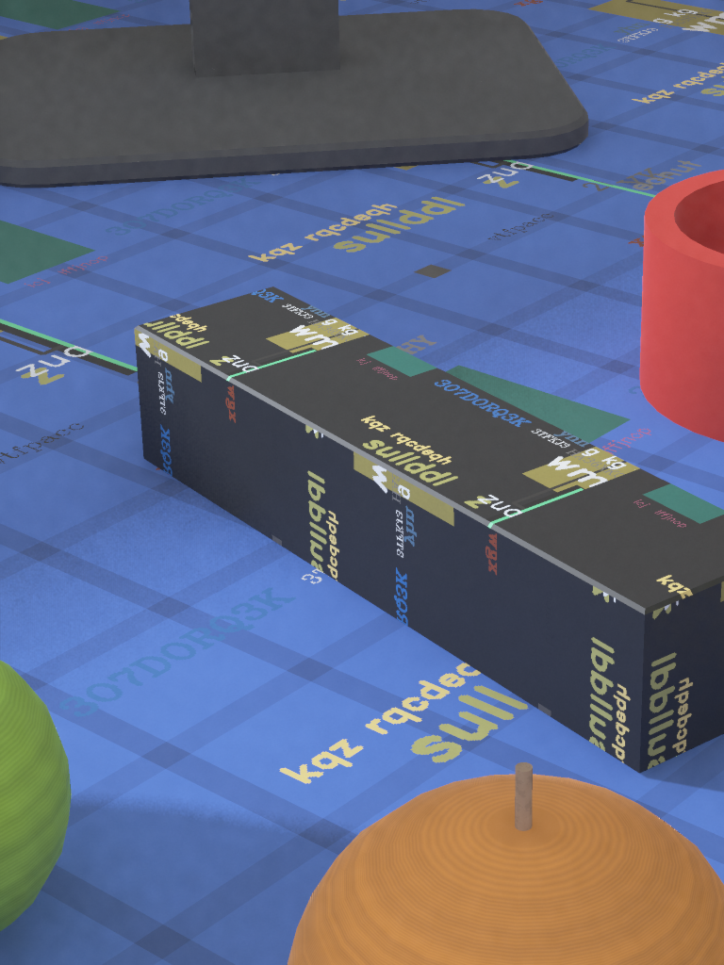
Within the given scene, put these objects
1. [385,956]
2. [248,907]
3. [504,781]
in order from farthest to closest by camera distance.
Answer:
1. [248,907]
2. [504,781]
3. [385,956]

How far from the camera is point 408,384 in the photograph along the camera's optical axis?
55.1 cm

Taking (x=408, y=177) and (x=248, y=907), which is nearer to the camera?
(x=248, y=907)

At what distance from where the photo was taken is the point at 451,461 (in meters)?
0.51

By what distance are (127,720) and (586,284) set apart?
0.27 metres

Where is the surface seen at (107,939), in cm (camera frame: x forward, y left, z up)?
(42.5, 4.6, -8.3)

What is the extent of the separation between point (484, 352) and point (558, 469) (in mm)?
159

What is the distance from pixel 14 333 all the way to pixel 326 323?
5.37 inches

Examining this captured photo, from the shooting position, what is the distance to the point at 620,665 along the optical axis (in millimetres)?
462

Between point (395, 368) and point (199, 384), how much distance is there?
4.9 centimetres

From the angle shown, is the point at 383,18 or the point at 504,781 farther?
the point at 383,18

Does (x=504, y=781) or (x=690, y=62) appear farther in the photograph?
(x=690, y=62)

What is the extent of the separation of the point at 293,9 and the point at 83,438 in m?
0.31

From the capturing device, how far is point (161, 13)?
1.00 metres

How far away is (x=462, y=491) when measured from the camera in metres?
0.50

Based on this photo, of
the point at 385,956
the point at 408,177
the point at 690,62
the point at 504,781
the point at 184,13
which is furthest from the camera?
the point at 184,13

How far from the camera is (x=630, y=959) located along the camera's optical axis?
32.3cm

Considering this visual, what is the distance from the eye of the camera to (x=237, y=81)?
2.872 ft

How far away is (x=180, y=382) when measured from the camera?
0.58 metres

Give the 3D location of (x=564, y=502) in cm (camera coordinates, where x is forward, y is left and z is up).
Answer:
(49.3, -4.3, -0.4)

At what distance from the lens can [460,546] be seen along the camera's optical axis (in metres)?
0.50

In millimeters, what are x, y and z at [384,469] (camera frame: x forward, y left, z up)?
(512, -5, 3)
